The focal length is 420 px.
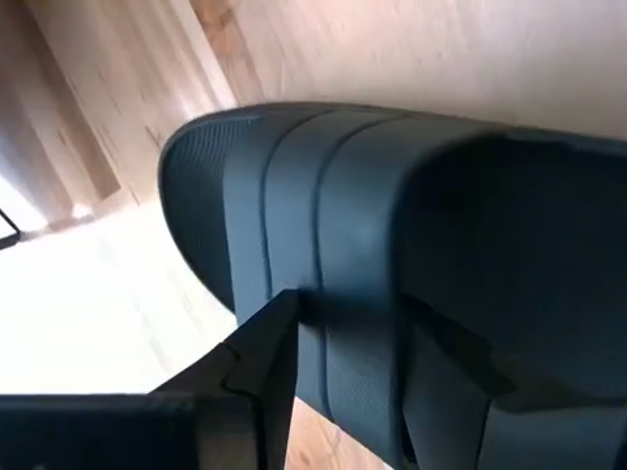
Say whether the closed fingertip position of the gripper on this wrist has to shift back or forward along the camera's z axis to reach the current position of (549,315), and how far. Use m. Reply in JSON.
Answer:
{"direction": "forward", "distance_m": 0.024}

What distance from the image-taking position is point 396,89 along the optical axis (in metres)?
0.141

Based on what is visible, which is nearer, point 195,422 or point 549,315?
point 195,422

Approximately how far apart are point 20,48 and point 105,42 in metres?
0.065

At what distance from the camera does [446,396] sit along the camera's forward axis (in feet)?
0.233

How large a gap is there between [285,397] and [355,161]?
51mm

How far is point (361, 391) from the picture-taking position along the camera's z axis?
10.3 cm

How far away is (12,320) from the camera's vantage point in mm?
324

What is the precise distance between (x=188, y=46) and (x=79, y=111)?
0.081 m

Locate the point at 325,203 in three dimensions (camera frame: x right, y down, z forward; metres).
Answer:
(0.003, -0.007, 0.096)

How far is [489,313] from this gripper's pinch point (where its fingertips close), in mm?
59

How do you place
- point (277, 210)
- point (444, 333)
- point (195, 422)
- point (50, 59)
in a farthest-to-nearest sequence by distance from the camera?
point (50, 59) > point (277, 210) > point (444, 333) > point (195, 422)

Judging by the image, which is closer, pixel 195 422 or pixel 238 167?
pixel 195 422

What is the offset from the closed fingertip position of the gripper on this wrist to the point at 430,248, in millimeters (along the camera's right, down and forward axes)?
(29, -16, 29)

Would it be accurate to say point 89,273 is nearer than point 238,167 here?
No

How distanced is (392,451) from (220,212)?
118 millimetres

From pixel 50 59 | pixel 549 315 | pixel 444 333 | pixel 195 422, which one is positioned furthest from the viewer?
pixel 50 59

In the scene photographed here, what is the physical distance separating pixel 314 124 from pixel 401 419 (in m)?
0.077

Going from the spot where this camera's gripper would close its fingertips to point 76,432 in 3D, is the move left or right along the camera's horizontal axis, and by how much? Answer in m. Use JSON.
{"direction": "left", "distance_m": 0.029}

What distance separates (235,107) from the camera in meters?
0.172

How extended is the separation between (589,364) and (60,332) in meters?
0.315

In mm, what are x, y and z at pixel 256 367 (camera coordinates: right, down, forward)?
(-9, 20, 65)

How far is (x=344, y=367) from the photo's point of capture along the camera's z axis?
0.105 metres

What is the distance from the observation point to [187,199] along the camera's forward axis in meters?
0.190

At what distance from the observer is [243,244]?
4.83 inches

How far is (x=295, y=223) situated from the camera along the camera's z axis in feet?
0.343

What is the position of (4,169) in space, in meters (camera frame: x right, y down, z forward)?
(-0.193, -0.041, 0.261)
